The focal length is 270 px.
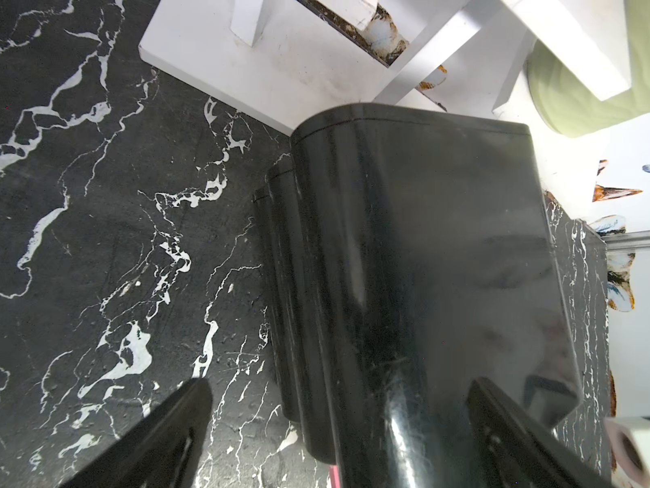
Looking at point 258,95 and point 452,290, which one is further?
point 258,95

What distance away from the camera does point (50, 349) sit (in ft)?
0.710

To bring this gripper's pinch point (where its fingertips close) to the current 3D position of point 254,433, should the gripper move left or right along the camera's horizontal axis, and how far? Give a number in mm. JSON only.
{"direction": "left", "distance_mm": 72}

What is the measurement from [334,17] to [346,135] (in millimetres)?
328

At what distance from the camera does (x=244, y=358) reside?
0.269m

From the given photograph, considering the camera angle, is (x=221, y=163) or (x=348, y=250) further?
(x=221, y=163)

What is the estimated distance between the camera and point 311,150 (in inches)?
5.59

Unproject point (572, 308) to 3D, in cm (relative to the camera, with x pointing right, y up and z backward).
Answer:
(51.0, -12.4, -53.2)

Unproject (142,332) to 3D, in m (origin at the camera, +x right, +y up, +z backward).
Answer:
(-0.152, -0.069, -0.240)

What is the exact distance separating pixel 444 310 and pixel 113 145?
28.9cm

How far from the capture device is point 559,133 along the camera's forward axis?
0.251 metres

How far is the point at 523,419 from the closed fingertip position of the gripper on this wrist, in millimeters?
54

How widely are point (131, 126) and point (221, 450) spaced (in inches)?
11.14

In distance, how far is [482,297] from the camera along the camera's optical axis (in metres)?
0.149

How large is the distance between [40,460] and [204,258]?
167 millimetres

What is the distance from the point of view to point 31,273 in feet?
0.711

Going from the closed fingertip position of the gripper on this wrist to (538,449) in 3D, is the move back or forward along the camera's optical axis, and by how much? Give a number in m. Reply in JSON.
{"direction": "back", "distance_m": 0.032}

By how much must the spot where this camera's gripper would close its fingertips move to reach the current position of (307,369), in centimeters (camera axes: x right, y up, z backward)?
(-1.7, -3.3, -9.7)

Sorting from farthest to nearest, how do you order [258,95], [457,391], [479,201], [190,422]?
[258,95], [479,201], [457,391], [190,422]

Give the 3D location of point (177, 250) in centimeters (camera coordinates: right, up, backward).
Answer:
(-13.3, -0.5, -25.7)

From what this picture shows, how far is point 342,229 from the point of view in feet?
0.453

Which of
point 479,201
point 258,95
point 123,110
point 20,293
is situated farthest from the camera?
point 258,95

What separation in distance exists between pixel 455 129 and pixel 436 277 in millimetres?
84

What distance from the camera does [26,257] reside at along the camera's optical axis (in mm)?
217

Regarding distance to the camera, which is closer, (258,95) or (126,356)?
(126,356)

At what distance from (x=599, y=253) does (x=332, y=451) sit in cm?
80.2

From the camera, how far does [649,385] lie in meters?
0.554
